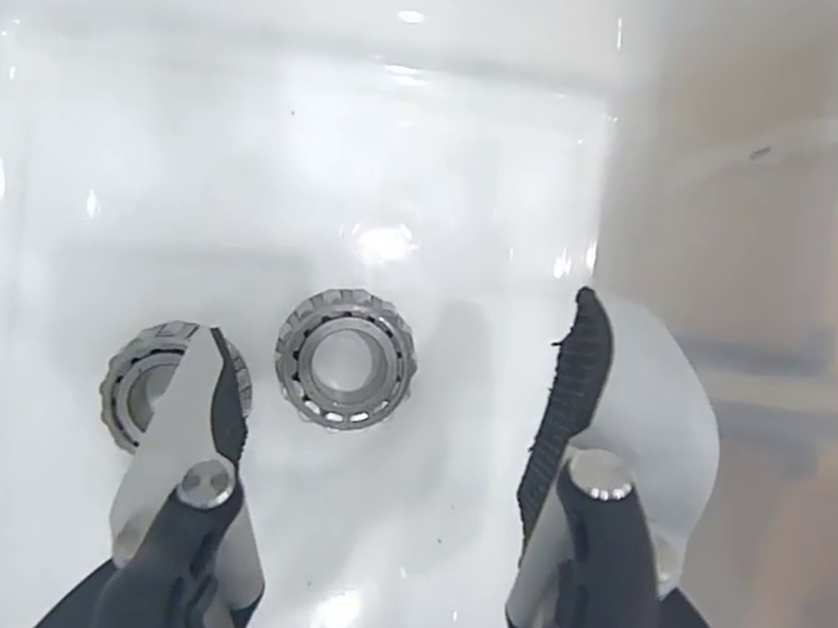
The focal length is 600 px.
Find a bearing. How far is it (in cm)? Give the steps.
Location: (344, 374)
Opposite edges: (345, 289), (345, 430)
Span in pixels = 430 − 289 = 141 px
Actual span ≈ 3.7 cm
Distance = focal length × actual span ÷ span in pixels = 600 × 3.7 ÷ 141 = 15.7 cm
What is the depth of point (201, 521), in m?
0.083
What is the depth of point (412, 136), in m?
0.165
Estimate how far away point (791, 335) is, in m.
0.101
